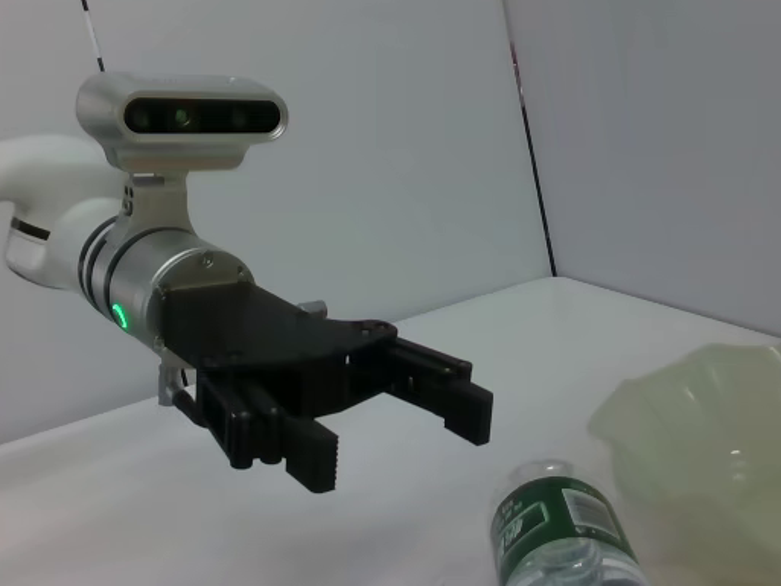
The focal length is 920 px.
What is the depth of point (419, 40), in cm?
92.0
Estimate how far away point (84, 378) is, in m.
0.851
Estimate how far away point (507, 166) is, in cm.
96.4
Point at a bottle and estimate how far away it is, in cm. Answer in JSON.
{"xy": [554, 528], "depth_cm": 38.2}
